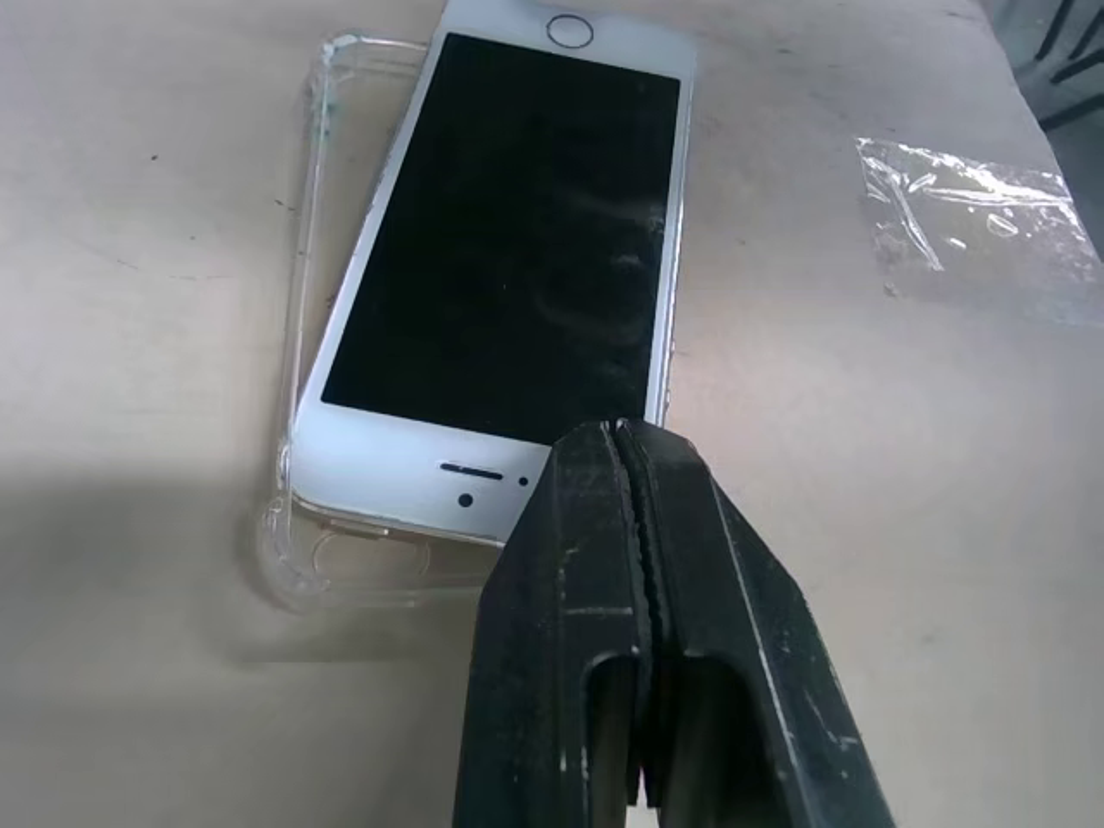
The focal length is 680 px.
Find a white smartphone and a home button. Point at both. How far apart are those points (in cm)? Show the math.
White smartphone: at (501, 319), depth ~ 11.5 cm
Home button: at (570, 30), depth ~ 15.1 cm
Offset across the image ~ 7.1 cm
Depth offset = 15.1 - 11.5 = 3.6 cm
Distance = sqrt(offset across the image**2 + depth offset**2) = sqrt(7.1**2 + 3.6**2) = 8.0 cm
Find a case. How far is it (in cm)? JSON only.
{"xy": [323, 559], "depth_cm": 9.5}
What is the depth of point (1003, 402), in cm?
13.8
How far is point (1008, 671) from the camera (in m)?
0.107
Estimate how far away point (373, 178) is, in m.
0.129
